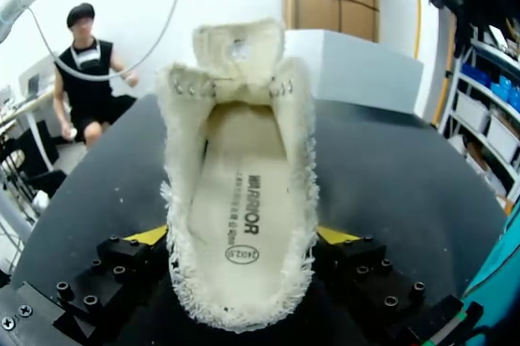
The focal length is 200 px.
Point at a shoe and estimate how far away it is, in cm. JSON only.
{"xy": [240, 193], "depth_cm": 12.9}
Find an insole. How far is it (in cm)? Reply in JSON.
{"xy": [239, 221], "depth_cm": 11.3}
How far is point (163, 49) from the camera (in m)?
1.319
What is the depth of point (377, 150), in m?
0.217
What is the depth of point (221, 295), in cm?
7.6
